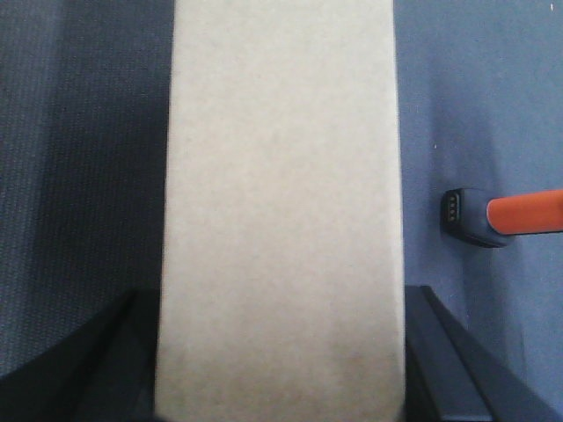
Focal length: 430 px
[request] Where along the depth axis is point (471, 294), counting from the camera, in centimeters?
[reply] 32.2 cm
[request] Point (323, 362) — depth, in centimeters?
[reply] 7.4 cm
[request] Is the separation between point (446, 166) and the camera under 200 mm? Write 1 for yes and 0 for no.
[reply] 0
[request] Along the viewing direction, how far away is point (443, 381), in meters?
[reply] 0.069 m
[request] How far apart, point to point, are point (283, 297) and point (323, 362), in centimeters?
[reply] 1.2 cm
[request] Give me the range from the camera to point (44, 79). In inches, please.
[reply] 7.7 in
